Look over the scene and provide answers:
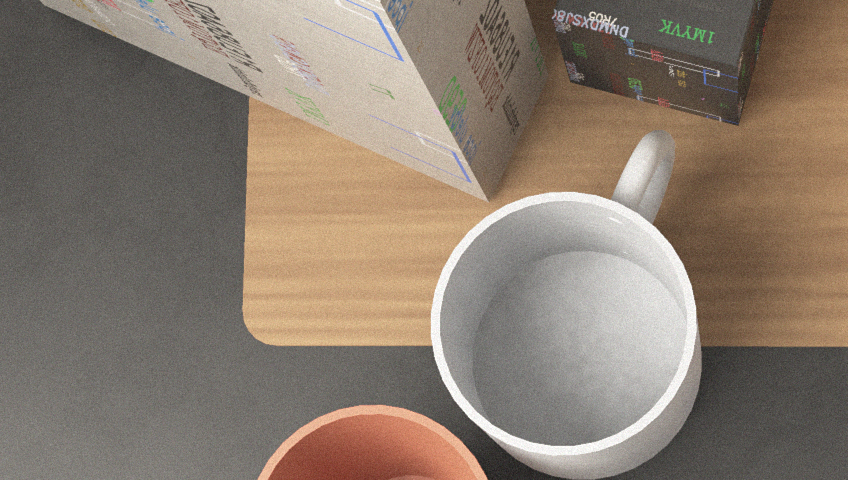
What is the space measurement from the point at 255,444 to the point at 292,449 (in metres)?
0.11

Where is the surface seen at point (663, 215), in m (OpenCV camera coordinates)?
(0.090, -0.009, 0.912)

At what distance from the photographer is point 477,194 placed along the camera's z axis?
0.91m

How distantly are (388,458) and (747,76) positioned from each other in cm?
19.1

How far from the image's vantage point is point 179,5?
2.637 feet

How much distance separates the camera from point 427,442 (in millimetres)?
835

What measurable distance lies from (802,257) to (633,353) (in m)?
0.07

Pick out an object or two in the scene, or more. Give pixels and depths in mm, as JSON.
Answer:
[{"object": "mug", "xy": [573, 325], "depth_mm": 905}]

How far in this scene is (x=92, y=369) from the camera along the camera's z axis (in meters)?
0.93

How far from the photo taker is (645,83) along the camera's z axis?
889 mm

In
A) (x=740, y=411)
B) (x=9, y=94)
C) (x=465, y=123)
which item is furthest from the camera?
(x=9, y=94)

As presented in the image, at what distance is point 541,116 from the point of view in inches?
36.41

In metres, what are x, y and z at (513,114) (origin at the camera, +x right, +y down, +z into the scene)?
(0.033, -0.046, 0.891)

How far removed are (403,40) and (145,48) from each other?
0.28 metres

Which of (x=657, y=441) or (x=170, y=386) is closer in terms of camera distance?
(x=657, y=441)

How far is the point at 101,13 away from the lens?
906 mm

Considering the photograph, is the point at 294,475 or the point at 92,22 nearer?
the point at 294,475

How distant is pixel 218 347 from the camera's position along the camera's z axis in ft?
3.04
